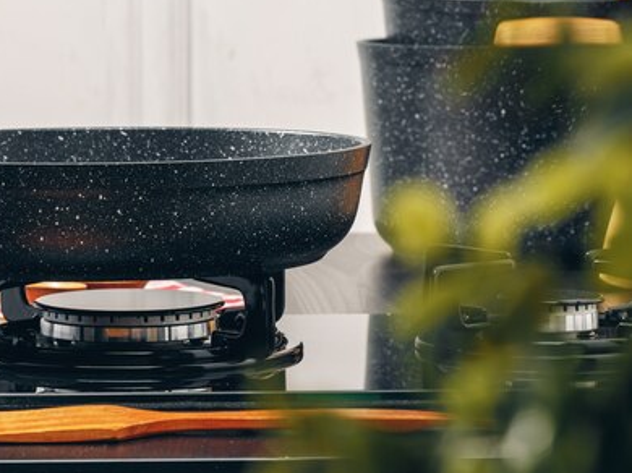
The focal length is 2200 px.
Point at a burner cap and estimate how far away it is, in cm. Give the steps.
Location: (128, 316)
Edge pixels: (41, 316), (216, 316)
Apparent span = 216 - 41 = 175 px
Real span ≈ 9.2 cm
Depth = focal length × real span / apparent span = 2200 × 9.2 / 175 = 115.7 cm
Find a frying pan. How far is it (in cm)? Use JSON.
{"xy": [62, 196], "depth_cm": 108.2}
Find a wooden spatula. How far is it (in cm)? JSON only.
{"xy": [123, 420], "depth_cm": 104.5}
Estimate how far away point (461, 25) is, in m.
1.645
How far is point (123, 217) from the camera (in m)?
1.086
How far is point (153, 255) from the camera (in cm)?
109.3
